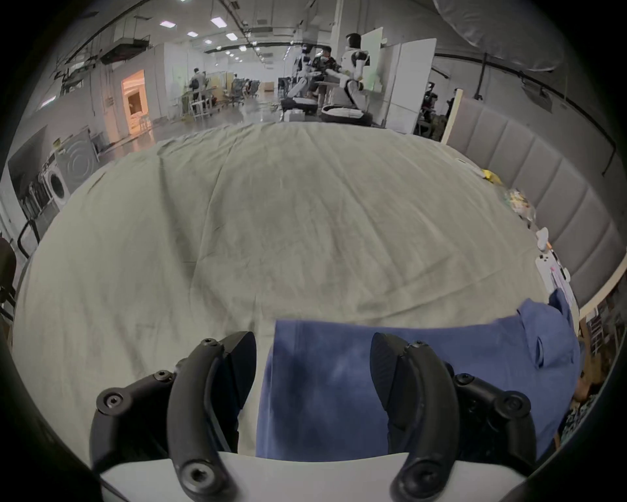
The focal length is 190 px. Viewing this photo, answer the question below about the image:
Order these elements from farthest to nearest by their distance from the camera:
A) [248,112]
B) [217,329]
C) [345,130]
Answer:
[248,112] → [345,130] → [217,329]

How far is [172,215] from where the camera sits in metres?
0.20

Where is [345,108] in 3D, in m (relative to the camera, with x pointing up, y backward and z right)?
(1.979, -2.063, 0.433)

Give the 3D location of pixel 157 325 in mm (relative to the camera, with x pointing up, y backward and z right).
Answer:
(-63, -114, -133)

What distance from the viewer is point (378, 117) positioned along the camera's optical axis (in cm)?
280.7

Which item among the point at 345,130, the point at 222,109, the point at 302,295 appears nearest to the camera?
the point at 302,295

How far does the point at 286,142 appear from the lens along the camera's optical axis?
40.7 cm

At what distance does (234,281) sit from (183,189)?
0.21 meters

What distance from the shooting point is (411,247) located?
0.21 metres

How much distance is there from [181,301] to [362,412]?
0.557 ft

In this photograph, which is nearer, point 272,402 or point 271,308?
point 272,402

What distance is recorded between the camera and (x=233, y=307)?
0.456ft

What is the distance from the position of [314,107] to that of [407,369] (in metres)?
3.83

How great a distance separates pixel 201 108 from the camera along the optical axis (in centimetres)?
307.6

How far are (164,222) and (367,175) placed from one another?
1.122 ft

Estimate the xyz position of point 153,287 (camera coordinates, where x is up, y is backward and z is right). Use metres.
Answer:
(-0.035, -0.135, -0.156)

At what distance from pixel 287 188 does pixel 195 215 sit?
0.441 feet

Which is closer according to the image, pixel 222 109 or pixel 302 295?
pixel 302 295

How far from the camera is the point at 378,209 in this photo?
251 mm

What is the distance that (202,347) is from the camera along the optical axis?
0.07m

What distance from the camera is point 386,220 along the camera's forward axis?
237 mm

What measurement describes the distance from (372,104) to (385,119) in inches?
27.13

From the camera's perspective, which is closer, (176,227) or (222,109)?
(176,227)
